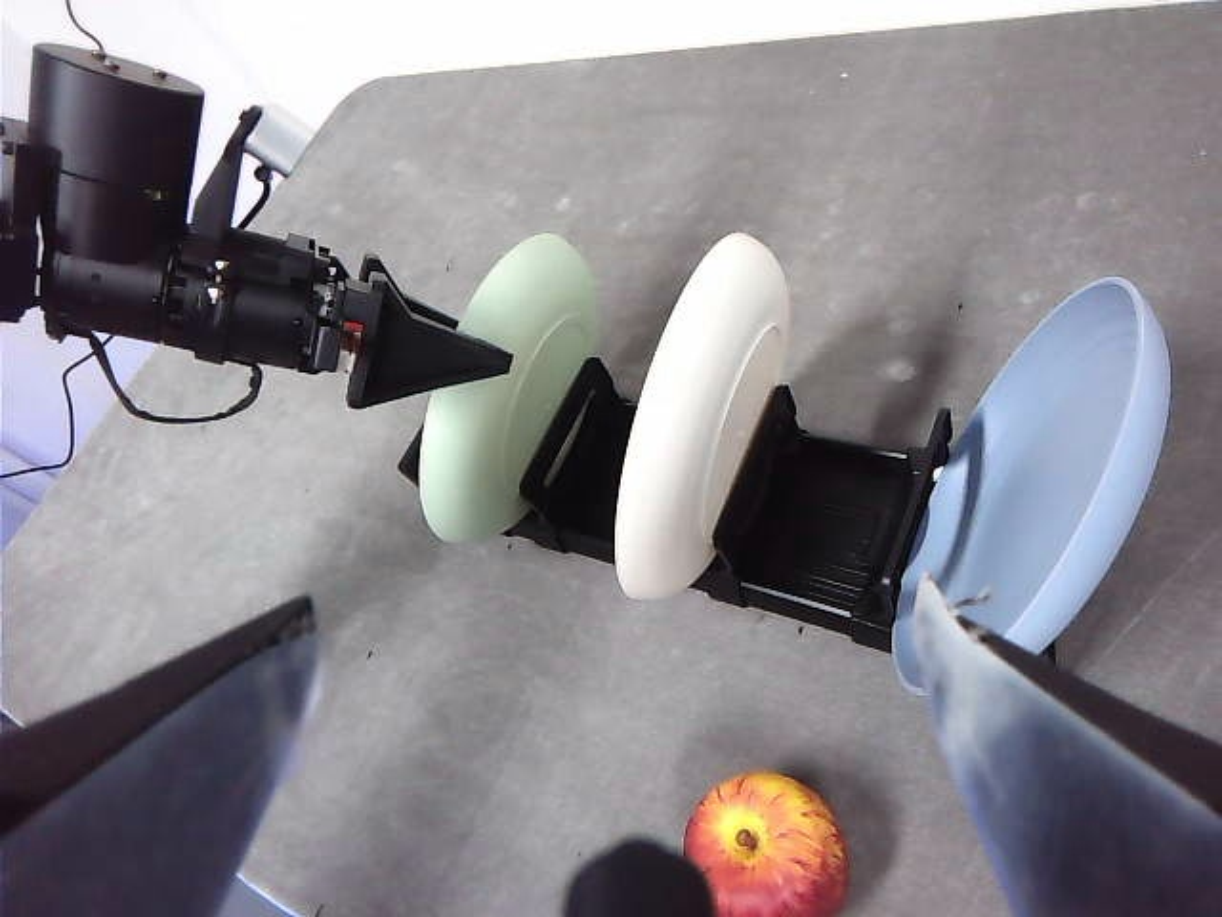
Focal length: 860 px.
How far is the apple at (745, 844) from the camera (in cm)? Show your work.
Real size ≈ 7.2 cm
Opposite edges: (684, 844), (844, 844)
Size in the image = 844 - 684 = 160 px
Depth = focal length * real size / size in the image = 860 * 7.2 / 160 = 38.7 cm
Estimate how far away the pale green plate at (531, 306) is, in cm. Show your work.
Real size ≈ 18.8 cm
Opposite edges: (442, 537), (567, 241)
Size in the image = sqrt((567 - 442)^2 + (537 - 241)^2) = 321 px
Depth = focal length * real size / size in the image = 860 * 18.8 / 321 = 50.4 cm
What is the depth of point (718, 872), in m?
0.38
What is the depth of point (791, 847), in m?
0.37
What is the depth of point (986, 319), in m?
0.55
